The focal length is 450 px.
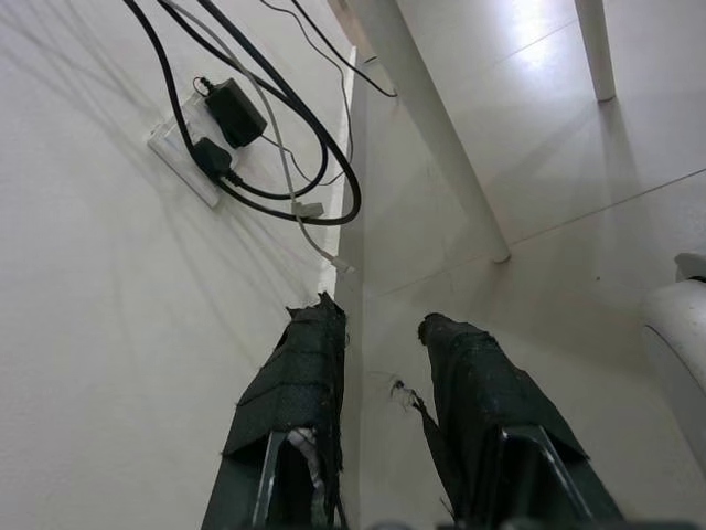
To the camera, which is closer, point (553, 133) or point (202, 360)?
point (202, 360)

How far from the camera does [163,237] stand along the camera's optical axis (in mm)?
377

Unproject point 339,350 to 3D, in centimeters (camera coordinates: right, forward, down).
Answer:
(-0.3, 8.7, 1.6)

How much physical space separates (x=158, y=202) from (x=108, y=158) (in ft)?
0.169

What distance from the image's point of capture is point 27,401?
0.238 meters

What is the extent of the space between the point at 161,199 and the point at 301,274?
214 mm

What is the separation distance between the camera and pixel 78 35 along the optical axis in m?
0.365

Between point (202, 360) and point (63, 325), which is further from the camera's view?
point (202, 360)

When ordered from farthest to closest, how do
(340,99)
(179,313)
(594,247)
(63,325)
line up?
(340,99) → (594,247) → (179,313) → (63,325)

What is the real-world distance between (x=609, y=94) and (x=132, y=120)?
0.619 m

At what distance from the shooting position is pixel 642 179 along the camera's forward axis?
519mm

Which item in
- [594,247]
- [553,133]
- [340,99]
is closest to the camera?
[594,247]

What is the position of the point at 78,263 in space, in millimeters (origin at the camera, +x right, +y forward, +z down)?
(-179, 292, -4)

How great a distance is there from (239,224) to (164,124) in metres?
0.120

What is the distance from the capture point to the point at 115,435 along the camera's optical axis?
27.1 centimetres

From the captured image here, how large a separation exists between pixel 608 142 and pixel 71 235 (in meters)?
0.603

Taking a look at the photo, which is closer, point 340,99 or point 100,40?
point 100,40

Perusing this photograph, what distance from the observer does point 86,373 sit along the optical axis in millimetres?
270

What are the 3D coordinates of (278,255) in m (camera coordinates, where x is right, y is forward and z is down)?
(-0.091, 0.532, -0.016)

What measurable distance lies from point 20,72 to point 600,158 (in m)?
0.600

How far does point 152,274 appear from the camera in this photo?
349 mm

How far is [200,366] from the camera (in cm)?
35.6

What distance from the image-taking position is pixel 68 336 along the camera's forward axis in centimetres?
26.9
